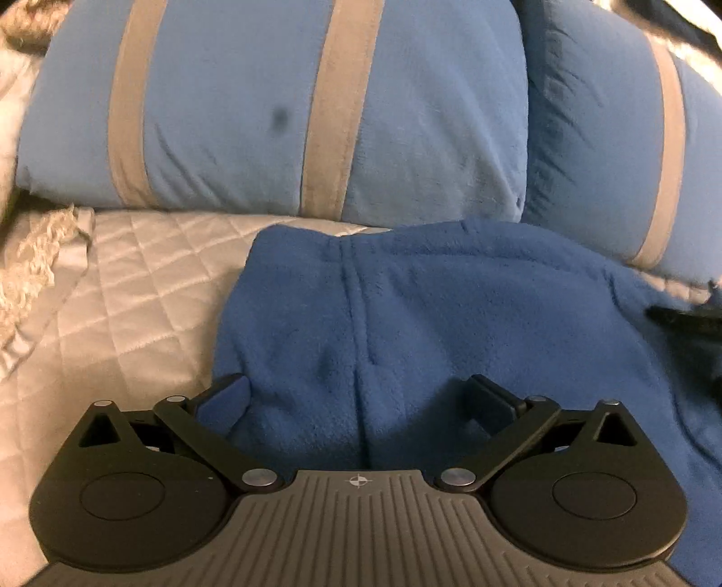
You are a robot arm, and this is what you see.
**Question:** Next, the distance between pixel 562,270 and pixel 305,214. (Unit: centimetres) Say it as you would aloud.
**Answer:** twenty-two centimetres

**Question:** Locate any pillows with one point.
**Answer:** 271,113

